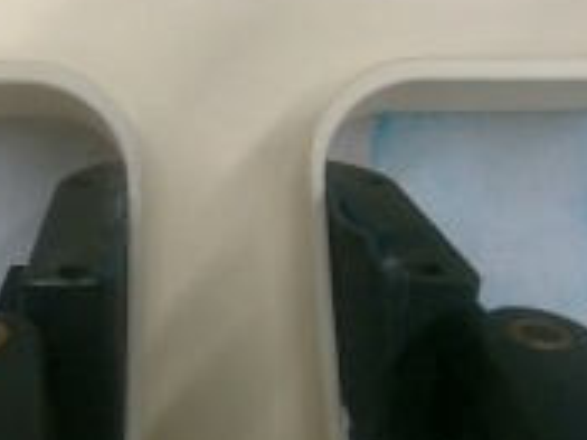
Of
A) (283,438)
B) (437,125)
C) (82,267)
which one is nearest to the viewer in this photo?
(82,267)

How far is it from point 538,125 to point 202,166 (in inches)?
2.18

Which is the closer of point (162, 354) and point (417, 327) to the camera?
point (417, 327)

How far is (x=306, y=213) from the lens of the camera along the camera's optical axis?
0.093 metres

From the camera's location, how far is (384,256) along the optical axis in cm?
6.9

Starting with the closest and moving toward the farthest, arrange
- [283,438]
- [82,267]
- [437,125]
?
[82,267], [283,438], [437,125]

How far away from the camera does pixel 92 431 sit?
0.210 ft

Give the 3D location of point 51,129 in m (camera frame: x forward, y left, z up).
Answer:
(0.105, 0.036, 0.014)

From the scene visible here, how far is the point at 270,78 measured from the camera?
108 millimetres

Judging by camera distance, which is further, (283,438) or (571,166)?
(571,166)

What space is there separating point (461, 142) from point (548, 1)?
2.3 cm

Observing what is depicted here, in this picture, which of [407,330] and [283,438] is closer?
[407,330]

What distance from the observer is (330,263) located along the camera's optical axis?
0.277 ft

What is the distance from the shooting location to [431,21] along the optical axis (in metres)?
0.114

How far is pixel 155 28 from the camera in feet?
0.354

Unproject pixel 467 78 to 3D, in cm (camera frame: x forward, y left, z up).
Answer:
(9.4, -2.1, 1.7)

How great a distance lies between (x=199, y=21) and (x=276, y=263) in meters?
0.038

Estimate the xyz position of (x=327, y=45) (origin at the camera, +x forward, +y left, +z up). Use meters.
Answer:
(0.111, -0.004, 0.025)

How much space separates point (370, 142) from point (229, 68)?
0.077 feet

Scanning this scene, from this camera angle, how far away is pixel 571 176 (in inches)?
4.85

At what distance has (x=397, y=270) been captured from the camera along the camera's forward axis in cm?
6.6

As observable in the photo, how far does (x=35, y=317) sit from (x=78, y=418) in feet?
0.034
